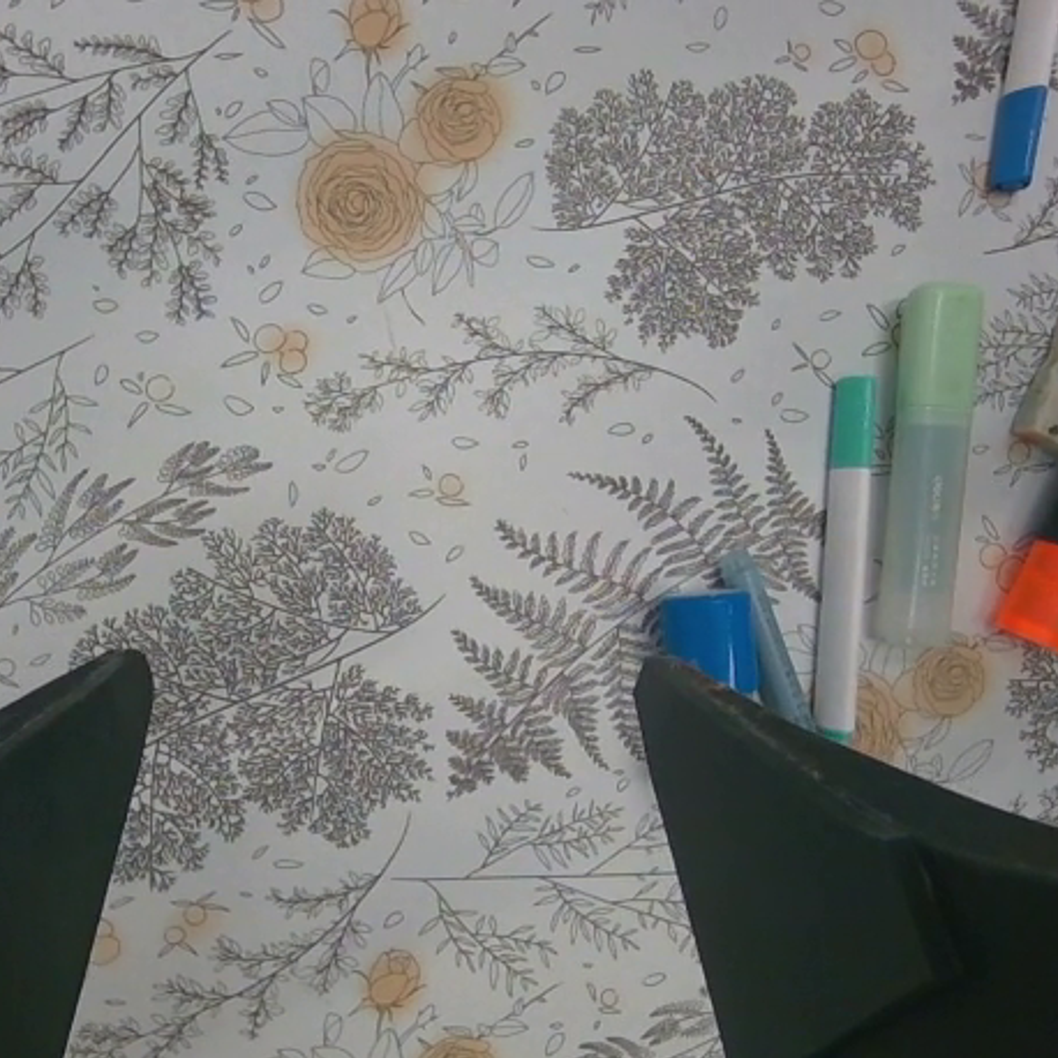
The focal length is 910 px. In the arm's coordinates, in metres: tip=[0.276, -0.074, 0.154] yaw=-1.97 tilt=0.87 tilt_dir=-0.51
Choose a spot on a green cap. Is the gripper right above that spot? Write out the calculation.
Green cap: pixel (939, 313)
Where the gripper would land: (339, 615)
Error right in the picture ~ 0.187 m
Error up in the picture ~ 0.096 m
Picture right, in the arm's axes = (cos(yaw), sin(yaw)) = (cos(-1.97), sin(-1.97)) = (-0.389, -0.921)
Picture up, in the arm's axes = (-sin(yaw), cos(yaw)) = (0.921, -0.389)
Move = error right * picture right + error up * picture up = 0.187 * (-0.389, -0.921) + 0.096 * (0.921, -0.389) = (0.016, -0.210) m
Target = tip + move = (0.276, -0.074) + (0.016, -0.210) = (0.292, -0.284) m
Distance to move = sqrt(0.016**2 + (-0.210)**2) = 0.211 m
Lined up (within 0.02 m)? 0.211 >= 0.02, so no
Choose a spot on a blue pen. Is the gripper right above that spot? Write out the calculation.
Blue pen: pixel (1031, 56)
Where the gripper would land: (339, 615)
Error right in the picture ~ 0.224 m
Error up in the picture ~ 0.182 m
Picture right, in the arm's axes = (cos(yaw), sin(yaw)) = (cos(-1.97), sin(-1.97)) = (-0.389, -0.921)
Picture up, in the arm's axes = (-sin(yaw), cos(yaw)) = (0.921, -0.389)
Move = error right * picture right + error up * picture up = 0.224 * (-0.389, -0.921) + 0.182 * (0.921, -0.389) = (0.080, -0.277) m
Target = tip + move = (0.276, -0.074) + (0.080, -0.277) = (0.356, -0.351) m
Distance to move = sqrt(0.080**2 + (-0.277)**2) = 0.288 m
Lined up (within 0.02 m)? 0.288 >= 0.02, so no
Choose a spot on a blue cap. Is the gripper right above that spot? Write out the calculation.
Blue cap: pixel (703, 624)
Where the gripper would land: (339, 615)
Error right in the picture ~ 0.108 m
Error up in the picture ~ -0.002 m
Picture right, in the arm's axes = (cos(yaw), sin(yaw)) = (cos(-1.97), sin(-1.97)) = (-0.389, -0.921)
Picture up, in the arm's axes = (-sin(yaw), cos(yaw)) = (0.921, -0.389)
Move = error right * picture right + error up * picture up = 0.108 * (-0.389, -0.921) + (-0.002) * (0.921, -0.389) = (-0.044, -0.099) m
Target = tip + move = (0.276, -0.074) + (-0.044, -0.099) = (0.232, -0.173) m
Distance to move = sqrt((-0.044)**2 + (-0.099)**2) = 0.108 m
Lined up (within 0.02 m)? 0.108 >= 0.02, so no
